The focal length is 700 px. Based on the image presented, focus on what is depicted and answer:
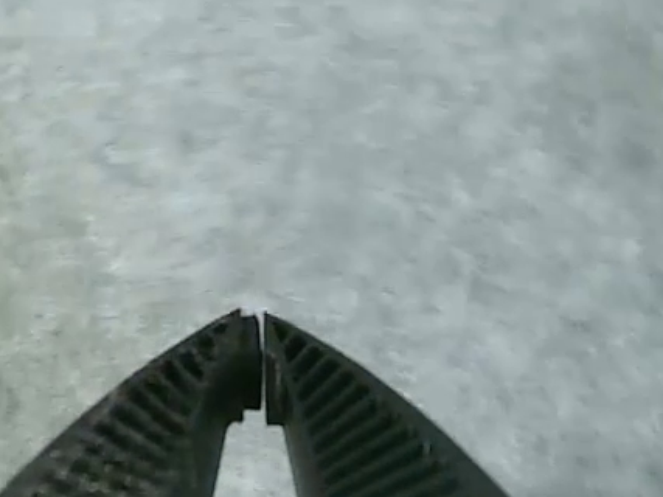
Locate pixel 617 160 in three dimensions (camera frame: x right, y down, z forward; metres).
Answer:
(0.096, -0.030, 0.244)

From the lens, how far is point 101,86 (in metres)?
0.262

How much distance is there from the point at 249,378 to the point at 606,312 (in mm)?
163

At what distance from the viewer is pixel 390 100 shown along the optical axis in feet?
0.820

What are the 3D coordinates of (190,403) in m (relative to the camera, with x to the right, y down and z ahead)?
(-0.021, 0.023, 0.106)

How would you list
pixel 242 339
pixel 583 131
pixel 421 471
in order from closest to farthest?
pixel 421 471
pixel 242 339
pixel 583 131

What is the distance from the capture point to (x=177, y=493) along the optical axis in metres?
0.090

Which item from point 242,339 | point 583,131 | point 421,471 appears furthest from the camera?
point 583,131

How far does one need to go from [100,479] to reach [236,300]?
0.568 ft

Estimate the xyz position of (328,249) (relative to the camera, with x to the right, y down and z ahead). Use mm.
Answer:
(-1, 0, 257)

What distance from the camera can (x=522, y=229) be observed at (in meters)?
0.249

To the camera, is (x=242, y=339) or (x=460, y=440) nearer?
(x=242, y=339)

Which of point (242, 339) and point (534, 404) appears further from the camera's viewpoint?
point (534, 404)

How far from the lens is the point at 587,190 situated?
246mm

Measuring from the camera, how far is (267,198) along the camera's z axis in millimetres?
258

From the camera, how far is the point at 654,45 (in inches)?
9.45

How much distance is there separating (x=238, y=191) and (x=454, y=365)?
3.94 inches

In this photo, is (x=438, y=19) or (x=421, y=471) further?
(x=438, y=19)

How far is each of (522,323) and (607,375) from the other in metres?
0.033

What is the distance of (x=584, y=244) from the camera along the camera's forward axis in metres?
0.248

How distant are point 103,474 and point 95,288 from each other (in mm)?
189

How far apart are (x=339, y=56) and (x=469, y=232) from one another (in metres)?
0.078

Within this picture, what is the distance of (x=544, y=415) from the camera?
0.254 m
